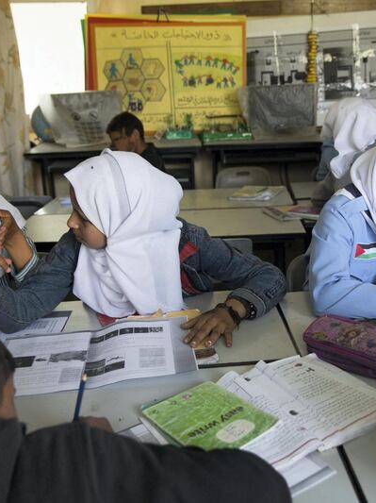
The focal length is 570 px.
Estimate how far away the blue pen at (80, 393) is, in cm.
124.8
